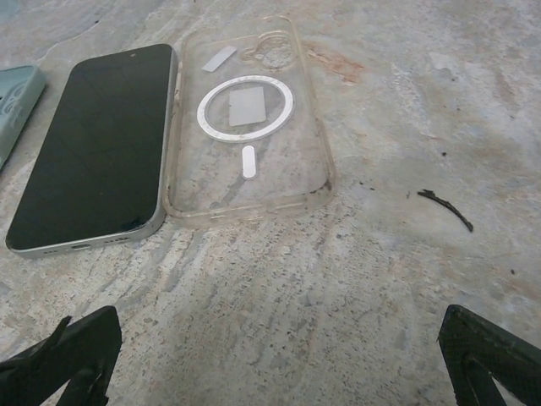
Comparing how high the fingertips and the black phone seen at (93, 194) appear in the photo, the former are lower.
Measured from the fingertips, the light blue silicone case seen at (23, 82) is 24 centimetres away.
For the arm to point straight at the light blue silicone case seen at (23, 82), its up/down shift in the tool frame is 5 centimetres up.
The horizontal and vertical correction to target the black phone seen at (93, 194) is 9 centimetres left and 1 centimetre up.
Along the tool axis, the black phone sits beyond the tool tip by 7 centimetres.
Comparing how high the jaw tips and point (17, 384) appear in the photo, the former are higher.
